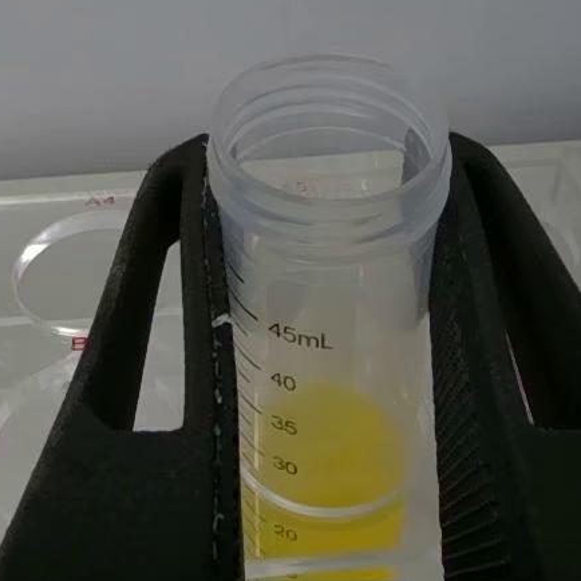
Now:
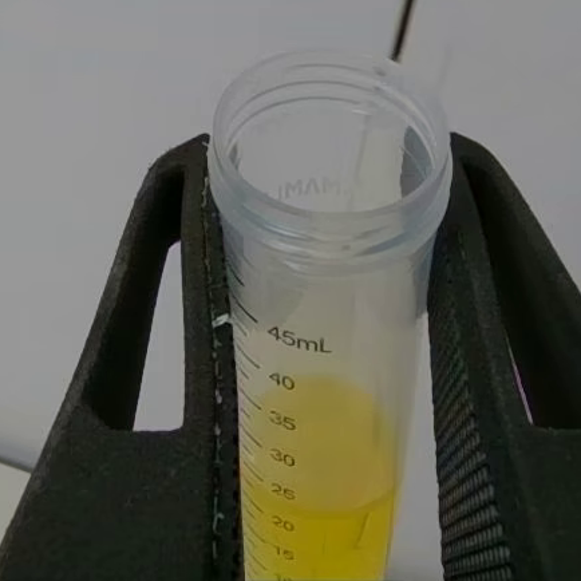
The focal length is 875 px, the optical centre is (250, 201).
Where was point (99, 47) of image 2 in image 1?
out of view
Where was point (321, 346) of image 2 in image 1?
moved
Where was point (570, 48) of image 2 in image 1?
out of view
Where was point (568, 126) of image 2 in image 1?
out of view
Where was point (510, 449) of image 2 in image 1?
on the gripper
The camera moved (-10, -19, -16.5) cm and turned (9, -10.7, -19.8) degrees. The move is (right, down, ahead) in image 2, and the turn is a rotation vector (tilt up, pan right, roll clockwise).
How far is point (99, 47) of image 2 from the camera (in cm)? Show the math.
Same point in image 1: out of view, so can't triangulate
Depth by eye ≈ 36.0 cm
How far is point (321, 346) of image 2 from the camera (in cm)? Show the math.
Same point in image 1: it moved, so can't triangulate
Depth by eye ≈ 11.3 cm
